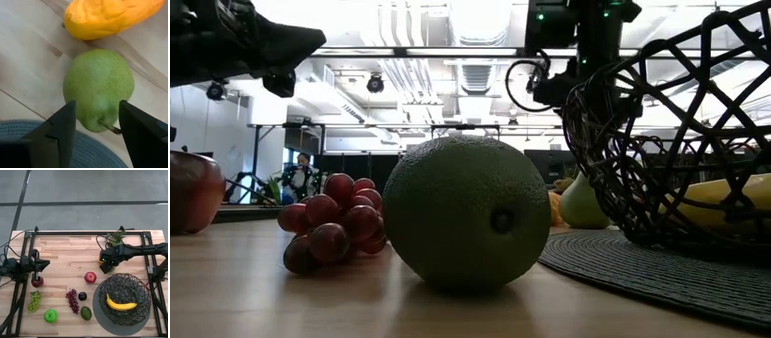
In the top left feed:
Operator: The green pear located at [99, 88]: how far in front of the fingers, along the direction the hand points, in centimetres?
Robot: 2.8 centimetres
